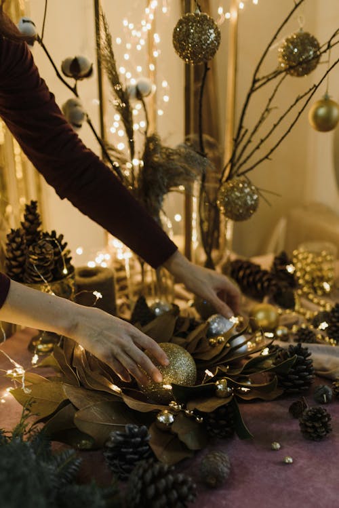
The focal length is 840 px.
Question: Which sits further from the lens, the spot at x=318, y=203 or the small gold bauble located at x=171, y=373?
Answer: The spot at x=318, y=203, by depth.

Question: What's the length of the vector from the small gold bauble located at x=171, y=373 to the pine cone located at x=260, y=283?
Answer: Close to 0.53 m.

Question: Is it more than 2 m from the camera to the silver glitter ornament located at x=196, y=38? Yes or no?
Answer: no

Question: I'd like the distance from the camera to the spot at x=75, y=285.
Answer: Maybe 1.44 m.

Question: Figure out whether the leaf garland or the pine cone located at x=260, y=283 is nearer the camera.
Answer: The leaf garland.

Question: Is the large pine cone located at x=158, y=487 out past 0.62 m from the camera? Yes or no?
Answer: yes

Question: What's the camera's distance to the spot at x=314, y=279?
Answer: Roughly 1.67 m from the viewpoint.

